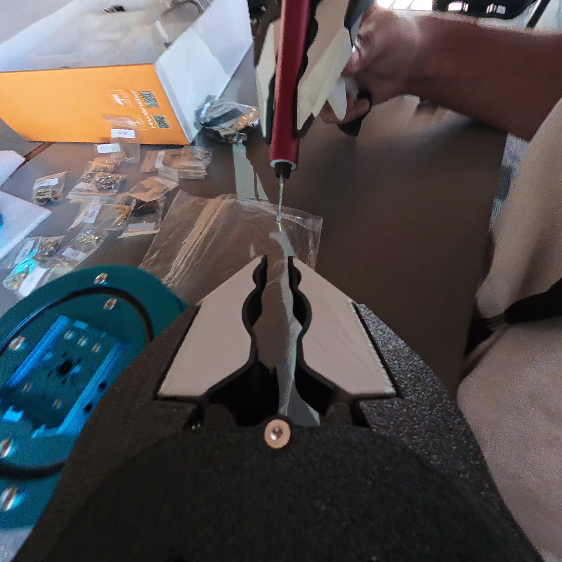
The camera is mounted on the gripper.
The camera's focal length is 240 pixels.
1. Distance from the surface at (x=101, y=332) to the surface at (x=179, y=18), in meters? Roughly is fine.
My estimate is 0.47 m.
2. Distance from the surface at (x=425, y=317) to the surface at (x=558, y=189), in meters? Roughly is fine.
My estimate is 0.13 m.
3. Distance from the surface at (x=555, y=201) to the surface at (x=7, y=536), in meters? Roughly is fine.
My estimate is 0.42 m.
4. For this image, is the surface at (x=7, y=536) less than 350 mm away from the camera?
yes
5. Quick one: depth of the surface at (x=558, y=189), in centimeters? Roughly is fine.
That's 17 cm.
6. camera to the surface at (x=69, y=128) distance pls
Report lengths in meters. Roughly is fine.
Its depth is about 0.33 m.
